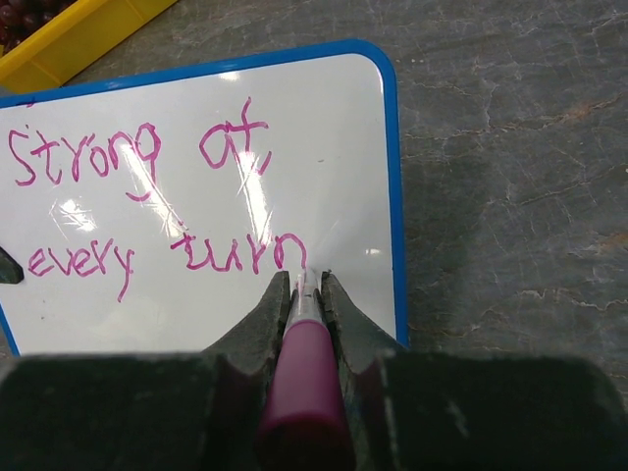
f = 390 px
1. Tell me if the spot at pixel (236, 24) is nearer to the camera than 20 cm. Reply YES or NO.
NO
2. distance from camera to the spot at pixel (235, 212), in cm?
21.2 cm
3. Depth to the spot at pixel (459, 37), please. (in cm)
32.9 cm
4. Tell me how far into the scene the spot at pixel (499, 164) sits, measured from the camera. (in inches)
11.2 in
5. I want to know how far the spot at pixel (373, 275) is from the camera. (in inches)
7.9 in
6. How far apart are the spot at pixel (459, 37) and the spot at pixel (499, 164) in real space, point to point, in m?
0.127 m
